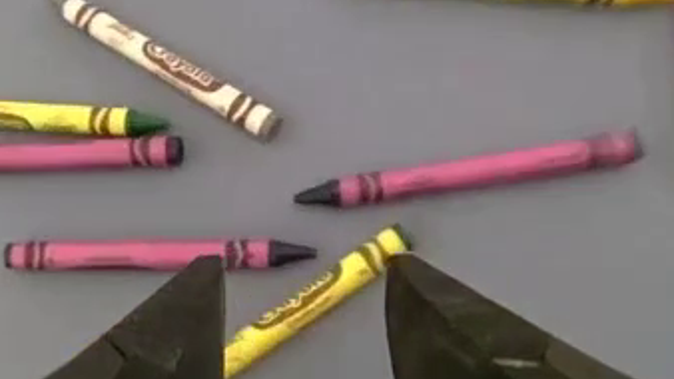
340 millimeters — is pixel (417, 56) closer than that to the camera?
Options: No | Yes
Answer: Yes
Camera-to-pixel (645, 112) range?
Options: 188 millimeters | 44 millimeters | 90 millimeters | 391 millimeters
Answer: 188 millimeters
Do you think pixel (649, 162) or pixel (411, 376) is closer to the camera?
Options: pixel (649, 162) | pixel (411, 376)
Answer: pixel (411, 376)
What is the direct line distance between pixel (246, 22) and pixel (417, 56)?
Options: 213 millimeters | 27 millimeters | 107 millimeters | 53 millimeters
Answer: 53 millimeters
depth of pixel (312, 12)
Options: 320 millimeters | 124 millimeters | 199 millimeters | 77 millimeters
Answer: 199 millimeters
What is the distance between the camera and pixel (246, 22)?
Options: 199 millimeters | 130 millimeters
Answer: 199 millimeters
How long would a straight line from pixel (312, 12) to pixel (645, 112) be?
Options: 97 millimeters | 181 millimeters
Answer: 97 millimeters
